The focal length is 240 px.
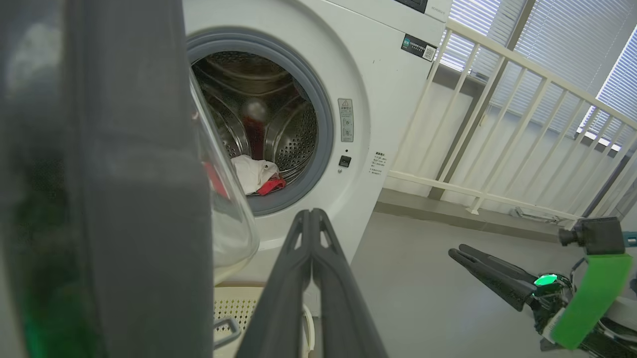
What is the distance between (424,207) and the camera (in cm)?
147.2

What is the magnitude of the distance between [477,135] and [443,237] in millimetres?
643

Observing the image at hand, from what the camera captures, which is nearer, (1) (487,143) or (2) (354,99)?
(2) (354,99)

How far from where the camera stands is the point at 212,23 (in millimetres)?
350

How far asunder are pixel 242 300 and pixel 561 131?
6.348 ft

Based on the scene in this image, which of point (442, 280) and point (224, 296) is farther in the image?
point (442, 280)

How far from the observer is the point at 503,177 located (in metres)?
1.51

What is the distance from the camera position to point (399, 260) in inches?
39.86

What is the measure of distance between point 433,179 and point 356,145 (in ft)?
4.21

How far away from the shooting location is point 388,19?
1.268ft

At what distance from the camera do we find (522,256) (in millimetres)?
1329

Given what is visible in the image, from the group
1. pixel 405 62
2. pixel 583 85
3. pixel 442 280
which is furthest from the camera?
pixel 583 85

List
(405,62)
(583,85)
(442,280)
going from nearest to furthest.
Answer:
(405,62)
(442,280)
(583,85)

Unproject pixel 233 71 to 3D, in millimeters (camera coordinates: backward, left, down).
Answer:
(-635, 223, -272)

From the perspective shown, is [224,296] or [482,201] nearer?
[224,296]

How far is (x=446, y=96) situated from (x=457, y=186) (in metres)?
0.57

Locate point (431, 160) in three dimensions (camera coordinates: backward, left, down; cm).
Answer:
(-150.0, -71.4, -8.6)

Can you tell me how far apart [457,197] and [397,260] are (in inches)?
34.48

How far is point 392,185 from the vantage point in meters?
1.58

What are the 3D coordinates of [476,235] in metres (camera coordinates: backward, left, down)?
(-1.419, -0.950, 0.369)

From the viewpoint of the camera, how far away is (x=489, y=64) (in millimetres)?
1258

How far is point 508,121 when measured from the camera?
1.37m

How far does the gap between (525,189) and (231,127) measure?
186.3 centimetres
